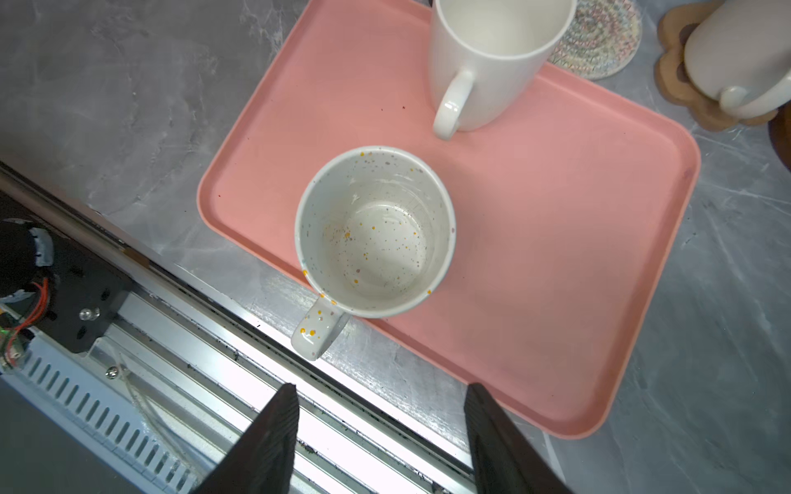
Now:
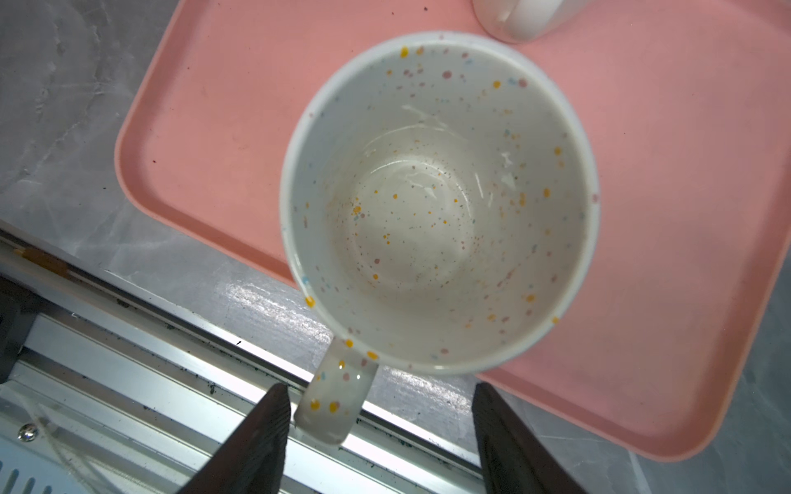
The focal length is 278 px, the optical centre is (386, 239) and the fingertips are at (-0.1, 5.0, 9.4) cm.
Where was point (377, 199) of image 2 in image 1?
[361, 229]
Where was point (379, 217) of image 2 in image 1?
[362, 241]
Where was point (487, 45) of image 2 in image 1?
[403, 153]
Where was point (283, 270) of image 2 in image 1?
[296, 272]
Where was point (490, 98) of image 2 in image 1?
[412, 175]
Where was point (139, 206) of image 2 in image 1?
[208, 223]
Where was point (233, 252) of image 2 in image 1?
[264, 258]
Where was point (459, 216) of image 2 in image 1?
[417, 244]
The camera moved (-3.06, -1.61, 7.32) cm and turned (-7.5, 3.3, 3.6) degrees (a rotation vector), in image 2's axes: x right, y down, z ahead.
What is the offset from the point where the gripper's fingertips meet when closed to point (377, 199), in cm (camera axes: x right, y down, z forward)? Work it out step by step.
In image 1: (361, 229)
Lens distortion: small
With the camera's turn undone = (361, 229) rotated by (7.5, -3.3, -3.6) degrees = (343, 194)
Parallax in x = 343 - 377 = -34 px
Pixels from centre = 343 - 386 = -43 px
Depth = (focal length * move right - pixels from centre * move ahead) / parallax = (278 * (-3.06) - (-43) * 7.32) / (-34) = (-850.68 - (-314.76)) / (-34) = -535.92 / (-34) = 15.8 cm
Right of the camera ~ -0.5 cm
Down from the camera ~ -2.1 cm
Offset = (right, down, depth) - fingertips = (-0.5, -2.1, 15.8) - (-0.1, 5.0, 9.4) = (-0.4, -7.1, 6.4) cm
Between the fingers? no
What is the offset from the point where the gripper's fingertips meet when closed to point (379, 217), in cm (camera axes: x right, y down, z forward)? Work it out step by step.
In image 1: (362, 241)
Lens distortion: small
With the camera's turn undone = (362, 241) rotated by (7.5, -3.3, -3.6) degrees = (345, 206)
Parallax in x = 345 - 379 = -34 px
Pixels from centre = 345 - 386 = -41 px
Depth = (focal length * move right - pixels from centre * move ahead) / parallax = (278 * (-3.06) - (-41) * 7.32) / (-34) = (-850.68 - (-300.12)) / (-34) = -550.56 / (-34) = 16.2 cm
Right of the camera = (x - centre x) * depth / focal length = (379 - 386) * 16.2 / 278 = -0.4 cm
Down from the camera = (y - centre y) * depth / focal length = (217 - 239) * 16.2 / 278 = -1.3 cm
Offset = (right, down, depth) - fingertips = (-0.4, -1.3, 16.2) - (-0.1, 5.0, 9.4) = (-0.3, -6.3, 6.8) cm
Between the fingers? no
